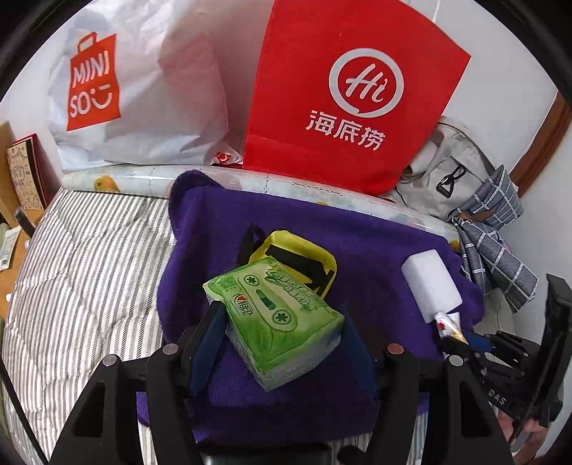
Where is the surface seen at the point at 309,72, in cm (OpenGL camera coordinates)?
(2.4, 16.4, -18.0)

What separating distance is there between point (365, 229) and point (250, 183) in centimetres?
13.4

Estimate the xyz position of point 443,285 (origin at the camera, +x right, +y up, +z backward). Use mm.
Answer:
(187, -58, -206)

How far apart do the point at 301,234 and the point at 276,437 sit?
18.5cm

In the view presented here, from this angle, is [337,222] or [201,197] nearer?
[201,197]

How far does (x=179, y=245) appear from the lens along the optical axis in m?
0.159

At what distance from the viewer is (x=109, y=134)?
0.150m

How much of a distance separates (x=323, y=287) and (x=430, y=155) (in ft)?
0.921

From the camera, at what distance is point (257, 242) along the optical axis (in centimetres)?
19.2

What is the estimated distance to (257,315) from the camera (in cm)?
10.4

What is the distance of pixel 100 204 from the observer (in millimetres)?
193

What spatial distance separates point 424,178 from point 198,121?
0.335 meters

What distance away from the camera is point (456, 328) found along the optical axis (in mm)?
167

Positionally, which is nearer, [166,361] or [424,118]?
[166,361]

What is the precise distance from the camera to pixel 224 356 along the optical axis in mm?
144

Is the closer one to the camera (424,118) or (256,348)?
(256,348)

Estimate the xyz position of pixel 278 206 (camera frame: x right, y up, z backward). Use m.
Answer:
(-0.007, 0.025, -0.211)

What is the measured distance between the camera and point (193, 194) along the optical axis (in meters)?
0.186

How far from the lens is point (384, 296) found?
0.215 meters

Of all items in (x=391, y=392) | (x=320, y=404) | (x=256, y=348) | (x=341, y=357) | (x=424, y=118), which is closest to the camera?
(x=391, y=392)

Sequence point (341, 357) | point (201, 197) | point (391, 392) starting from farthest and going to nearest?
1. point (201, 197)
2. point (341, 357)
3. point (391, 392)

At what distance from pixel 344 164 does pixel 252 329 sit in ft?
0.782

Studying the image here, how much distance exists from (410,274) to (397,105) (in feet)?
0.657
